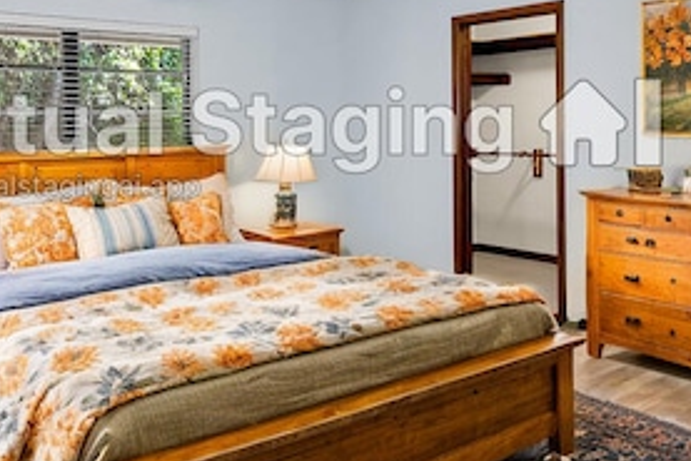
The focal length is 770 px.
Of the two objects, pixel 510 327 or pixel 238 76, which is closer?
pixel 510 327

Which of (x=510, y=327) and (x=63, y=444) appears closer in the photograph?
(x=63, y=444)

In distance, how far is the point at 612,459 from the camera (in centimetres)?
327

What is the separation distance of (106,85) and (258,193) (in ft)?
4.65

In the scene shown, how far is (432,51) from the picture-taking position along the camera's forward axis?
5552 mm

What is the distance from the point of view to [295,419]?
2.37 m

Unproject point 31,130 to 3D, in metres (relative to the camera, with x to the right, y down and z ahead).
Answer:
(-1.93, -0.61, 4.53)

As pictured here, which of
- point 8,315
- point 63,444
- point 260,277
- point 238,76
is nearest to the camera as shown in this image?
point 63,444

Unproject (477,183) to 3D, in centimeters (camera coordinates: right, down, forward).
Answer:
(131, -51, 797)

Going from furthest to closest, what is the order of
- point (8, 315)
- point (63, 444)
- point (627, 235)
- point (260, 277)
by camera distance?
point (627, 235)
point (260, 277)
point (8, 315)
point (63, 444)

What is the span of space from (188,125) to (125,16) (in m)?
0.87

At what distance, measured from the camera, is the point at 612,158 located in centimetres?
469

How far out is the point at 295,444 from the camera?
231 centimetres

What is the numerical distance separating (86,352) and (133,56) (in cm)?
306

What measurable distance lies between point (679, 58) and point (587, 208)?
95cm

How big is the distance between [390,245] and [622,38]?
2371 mm

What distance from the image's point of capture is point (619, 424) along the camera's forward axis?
11.8 feet

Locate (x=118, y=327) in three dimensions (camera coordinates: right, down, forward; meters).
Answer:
(-0.79, 0.33, 2.67)

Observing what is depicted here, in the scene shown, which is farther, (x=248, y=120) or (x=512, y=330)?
(x=248, y=120)

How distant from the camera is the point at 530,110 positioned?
7572 millimetres

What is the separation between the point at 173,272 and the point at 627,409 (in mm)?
2168

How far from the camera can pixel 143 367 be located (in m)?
2.22

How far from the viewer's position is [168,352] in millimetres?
2344
